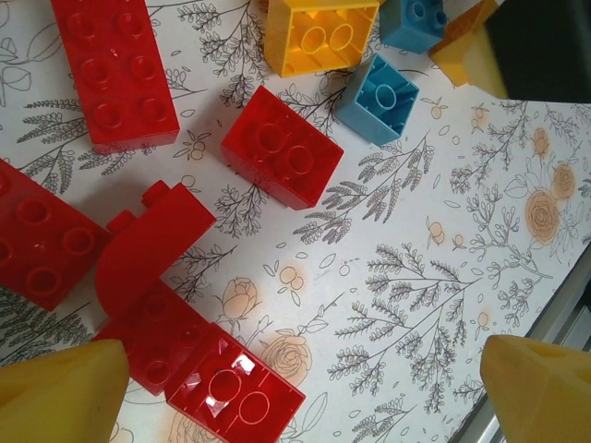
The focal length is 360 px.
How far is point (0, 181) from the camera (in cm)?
11.5
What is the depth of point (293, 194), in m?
0.154
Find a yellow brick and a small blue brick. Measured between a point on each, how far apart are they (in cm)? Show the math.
Yellow brick: at (318, 37), depth ≈ 16.5 cm
Small blue brick: at (379, 98), depth ≈ 18.7 cm
Difference across the image ≈ 3.9 cm
Depth difference = 18.7 − 16.5 = 2.2 cm
Distance = √(difference across the image² + depth difference²) = √(3.9² + 2.2²) = 4.5 cm
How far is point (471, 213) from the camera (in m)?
0.233
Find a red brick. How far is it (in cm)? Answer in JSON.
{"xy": [235, 396], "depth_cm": 14.0}
